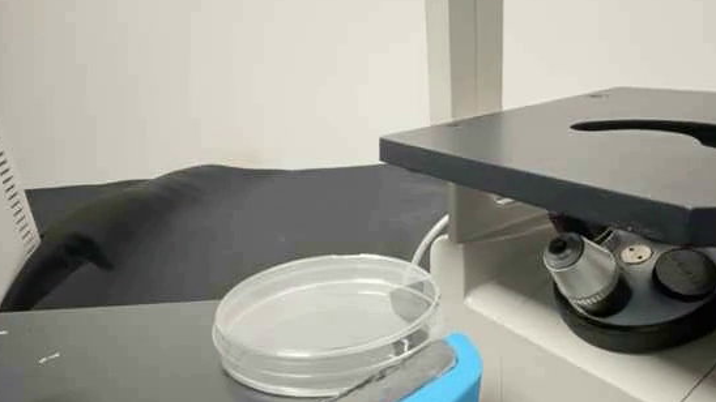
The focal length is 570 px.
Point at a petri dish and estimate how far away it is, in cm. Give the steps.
Pixel: (314, 325)
Edges: (213, 331), (439, 321)
Apparent size = √((439 - 213)² + (331 - 321)²) = 226 px
Actual size ≈ 8.3 cm
Distance = focal length × actual size / apparent size = 570 × 8.3 / 226 = 20.9 cm
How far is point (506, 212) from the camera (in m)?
0.31
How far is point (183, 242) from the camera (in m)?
0.72
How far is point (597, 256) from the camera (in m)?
0.22
